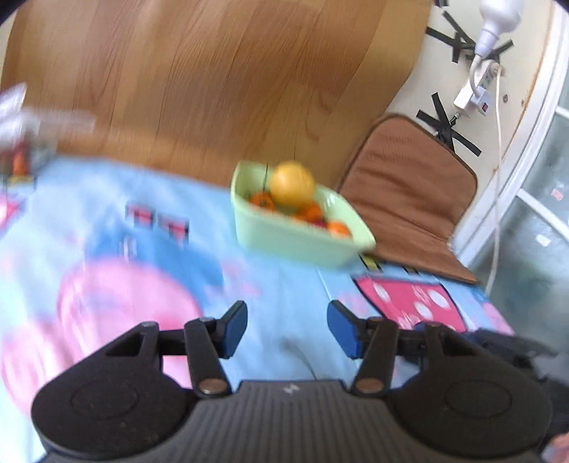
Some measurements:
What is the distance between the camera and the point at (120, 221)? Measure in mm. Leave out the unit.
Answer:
239
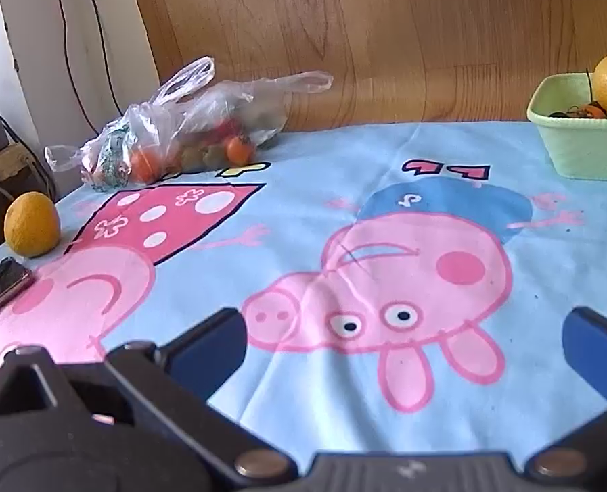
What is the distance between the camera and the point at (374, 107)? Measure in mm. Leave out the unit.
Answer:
591
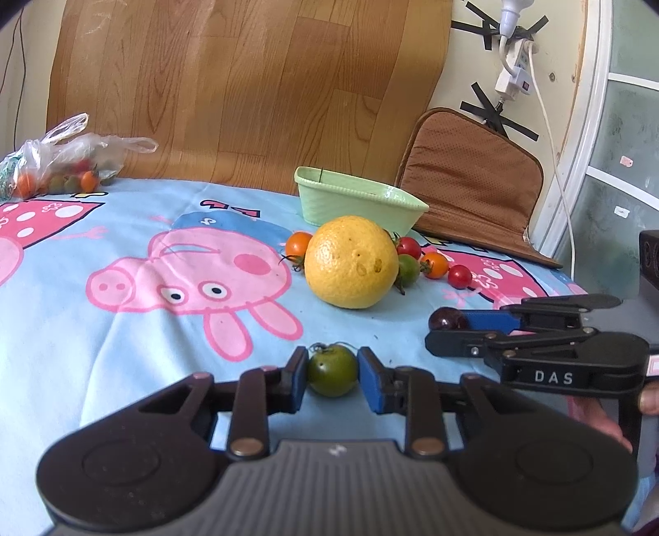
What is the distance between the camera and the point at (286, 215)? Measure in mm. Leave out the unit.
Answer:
387
